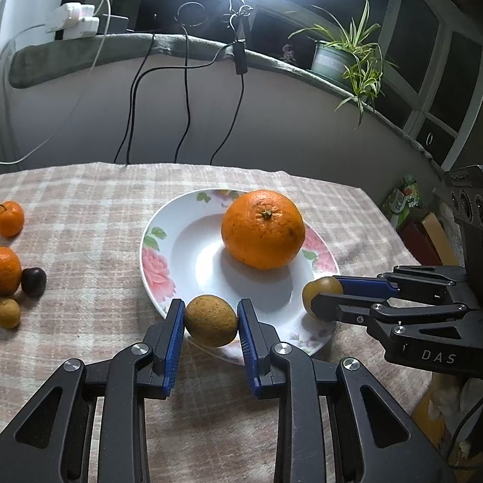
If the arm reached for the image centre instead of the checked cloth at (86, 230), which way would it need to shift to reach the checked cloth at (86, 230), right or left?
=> left
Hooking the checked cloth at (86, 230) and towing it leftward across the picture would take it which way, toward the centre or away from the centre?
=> away from the centre
